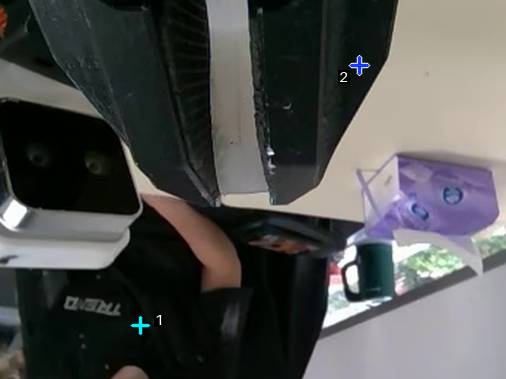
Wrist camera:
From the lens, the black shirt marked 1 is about 42.3 in away.
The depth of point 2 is 2.7 in.
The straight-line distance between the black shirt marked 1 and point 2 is 41.9 in.
